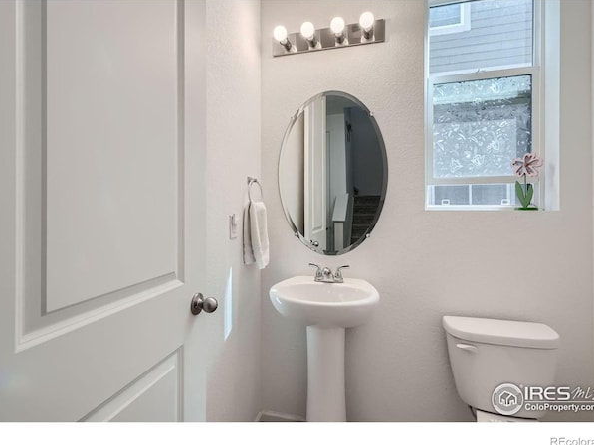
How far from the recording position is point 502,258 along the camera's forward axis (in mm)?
1468

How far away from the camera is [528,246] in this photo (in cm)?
144

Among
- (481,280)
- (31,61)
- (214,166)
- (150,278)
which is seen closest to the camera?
(31,61)

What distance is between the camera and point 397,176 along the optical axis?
1605 mm

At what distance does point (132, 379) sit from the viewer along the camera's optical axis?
62 centimetres

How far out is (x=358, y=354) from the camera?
1.65 m

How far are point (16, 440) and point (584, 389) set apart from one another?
1929mm

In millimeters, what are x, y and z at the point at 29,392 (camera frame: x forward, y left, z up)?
(441, 372, -237)

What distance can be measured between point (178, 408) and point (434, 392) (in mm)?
1272

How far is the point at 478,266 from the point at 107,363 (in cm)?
151

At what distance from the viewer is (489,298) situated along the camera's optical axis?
1485 mm

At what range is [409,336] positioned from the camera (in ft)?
5.16

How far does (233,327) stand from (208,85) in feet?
3.42

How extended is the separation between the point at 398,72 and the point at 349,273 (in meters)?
1.04

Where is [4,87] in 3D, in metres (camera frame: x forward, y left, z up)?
(0.42, 0.38, 0.18)

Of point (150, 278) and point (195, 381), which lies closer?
point (150, 278)

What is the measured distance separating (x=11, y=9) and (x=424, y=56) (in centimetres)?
160

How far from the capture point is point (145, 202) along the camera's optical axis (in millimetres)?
673

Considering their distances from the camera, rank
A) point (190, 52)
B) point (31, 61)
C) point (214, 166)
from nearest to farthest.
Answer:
point (31, 61)
point (190, 52)
point (214, 166)

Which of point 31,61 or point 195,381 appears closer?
point 31,61

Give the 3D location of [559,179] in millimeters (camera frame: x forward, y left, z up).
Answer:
(1403, -1151, 190)

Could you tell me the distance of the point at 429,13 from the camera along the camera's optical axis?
66.5 inches

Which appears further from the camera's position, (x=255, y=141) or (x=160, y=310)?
(x=255, y=141)
